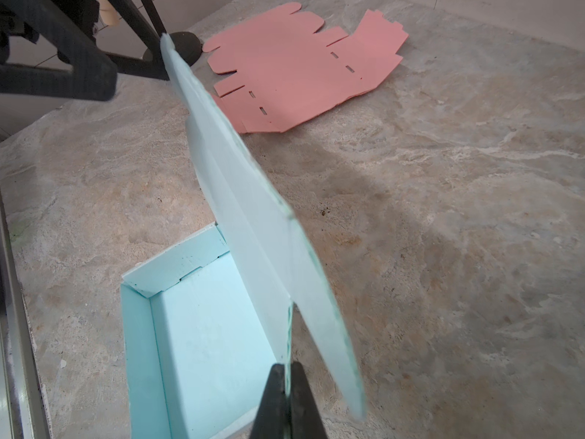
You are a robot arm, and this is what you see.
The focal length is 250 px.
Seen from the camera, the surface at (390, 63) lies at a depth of 355mm.
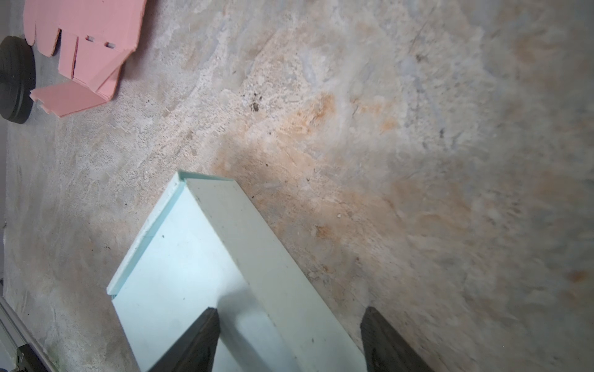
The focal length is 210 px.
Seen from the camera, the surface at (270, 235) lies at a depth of 124mm.
